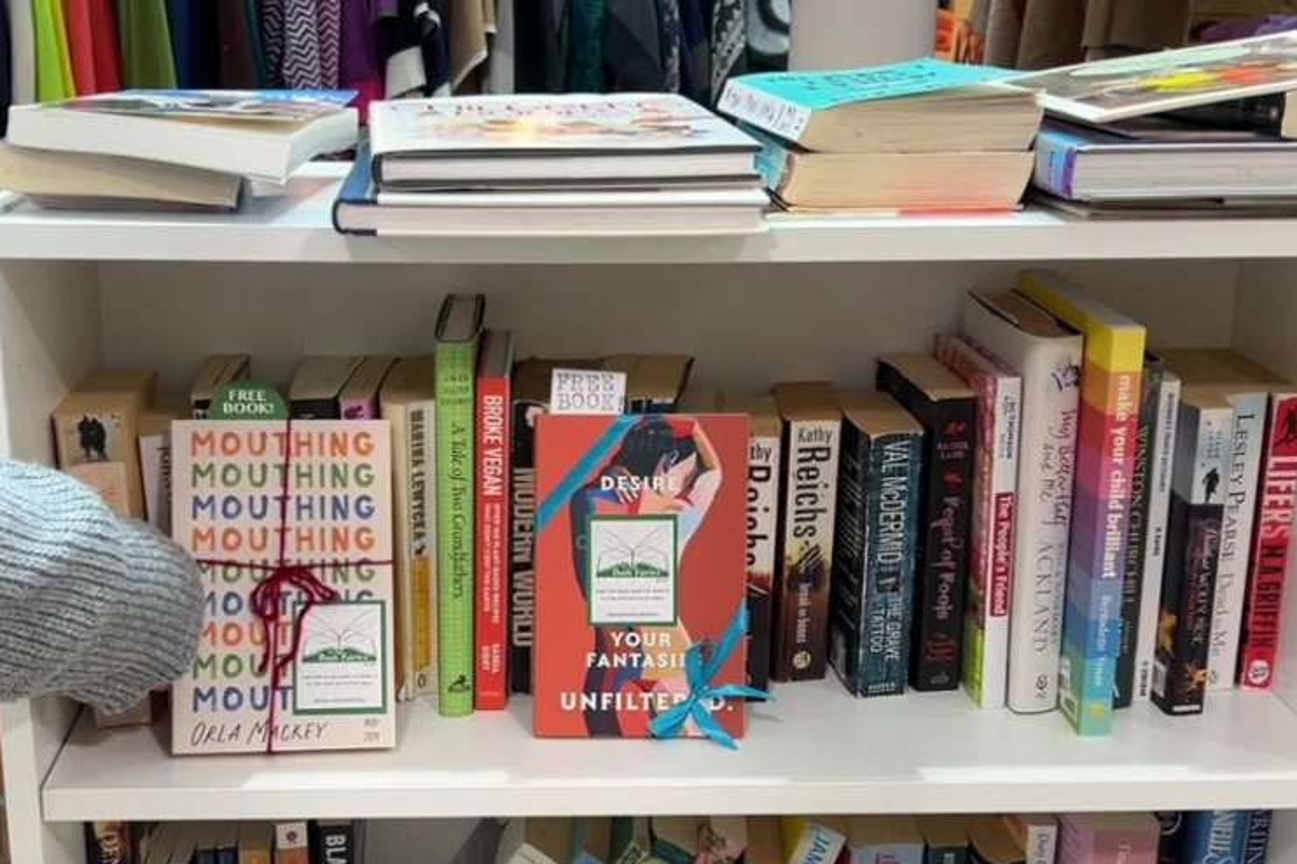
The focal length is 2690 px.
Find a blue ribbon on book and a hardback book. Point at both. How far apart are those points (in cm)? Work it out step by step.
Blue ribbon on book: at (701, 689), depth ≈ 154.4 cm
Hardback book: at (1095, 495), depth ≈ 151.4 cm
Gap in the image plane ≈ 24.6 cm
Depth gap = 154.4 - 151.4 = 3.0 cm
Straight-line distance = √(gap in the image plane² + depth gap²) = √(24.6² + 3.0²) = 24.8 cm
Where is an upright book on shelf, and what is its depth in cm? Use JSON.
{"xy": [1037, 476], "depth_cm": 153.2}
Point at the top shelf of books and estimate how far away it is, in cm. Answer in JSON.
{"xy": [778, 242], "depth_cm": 141.1}
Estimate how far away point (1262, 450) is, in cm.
155.2
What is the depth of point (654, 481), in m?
1.511
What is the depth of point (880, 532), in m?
1.566
